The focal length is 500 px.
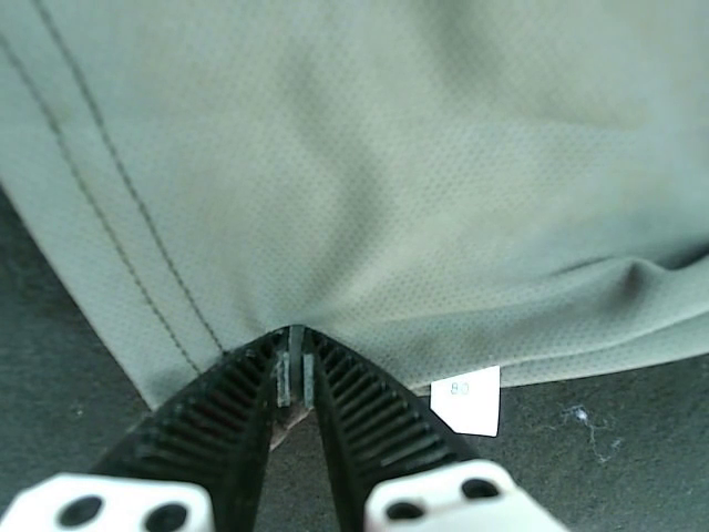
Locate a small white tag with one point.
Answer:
[468,399]

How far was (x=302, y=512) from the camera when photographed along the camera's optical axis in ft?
0.542

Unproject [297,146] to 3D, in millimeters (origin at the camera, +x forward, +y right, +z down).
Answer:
(108, -12, -25)

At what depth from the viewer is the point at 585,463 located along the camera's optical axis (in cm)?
17.4

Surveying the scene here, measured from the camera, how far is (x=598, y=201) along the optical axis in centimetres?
12.6

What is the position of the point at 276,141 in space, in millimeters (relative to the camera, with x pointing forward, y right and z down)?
(107, -16, -26)

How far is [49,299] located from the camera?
0.406 feet

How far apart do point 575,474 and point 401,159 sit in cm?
13.5

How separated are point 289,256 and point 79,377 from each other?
0.069 metres

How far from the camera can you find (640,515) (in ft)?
0.616

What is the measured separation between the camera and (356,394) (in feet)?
0.326

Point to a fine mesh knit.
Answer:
(389,167)

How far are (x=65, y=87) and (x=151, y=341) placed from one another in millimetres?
58

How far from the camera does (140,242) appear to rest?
0.113 m

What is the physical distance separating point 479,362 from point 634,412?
0.073 meters

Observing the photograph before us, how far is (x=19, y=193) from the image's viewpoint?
102 mm
